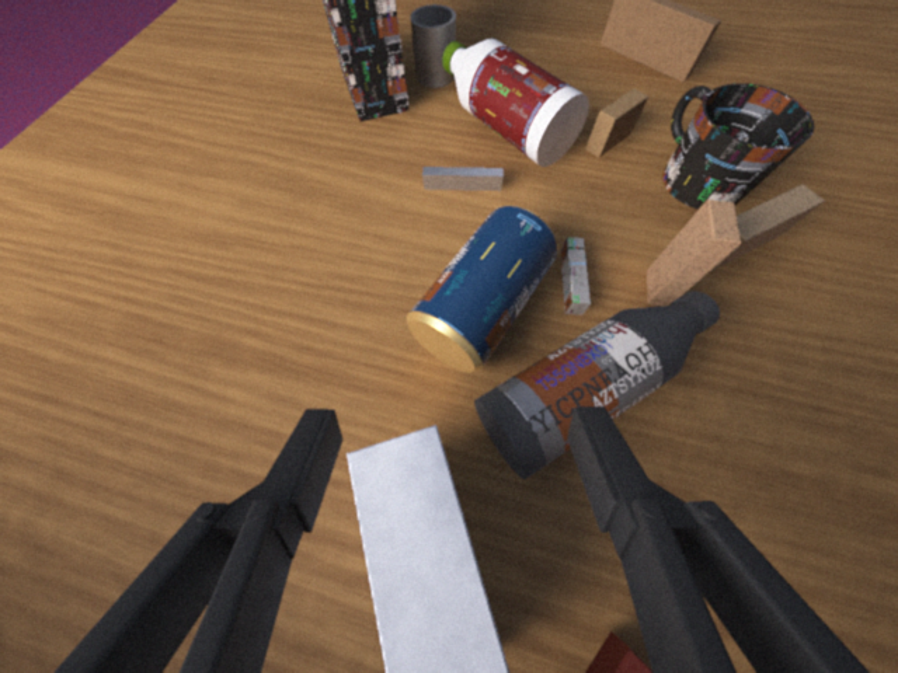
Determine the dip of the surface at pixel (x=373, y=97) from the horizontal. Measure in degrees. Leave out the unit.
90
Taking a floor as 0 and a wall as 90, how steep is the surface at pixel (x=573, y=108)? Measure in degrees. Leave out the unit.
90
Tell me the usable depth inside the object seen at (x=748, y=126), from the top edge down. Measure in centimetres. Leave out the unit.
6.5
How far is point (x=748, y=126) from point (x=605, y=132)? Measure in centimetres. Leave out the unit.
13.0
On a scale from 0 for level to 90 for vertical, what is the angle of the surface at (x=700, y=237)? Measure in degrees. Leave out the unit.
90
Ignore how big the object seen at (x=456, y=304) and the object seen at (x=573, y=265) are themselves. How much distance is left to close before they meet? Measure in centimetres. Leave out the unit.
1.6
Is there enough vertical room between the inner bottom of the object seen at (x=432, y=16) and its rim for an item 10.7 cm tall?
No.
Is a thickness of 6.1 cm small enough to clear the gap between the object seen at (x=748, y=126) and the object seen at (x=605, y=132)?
No.
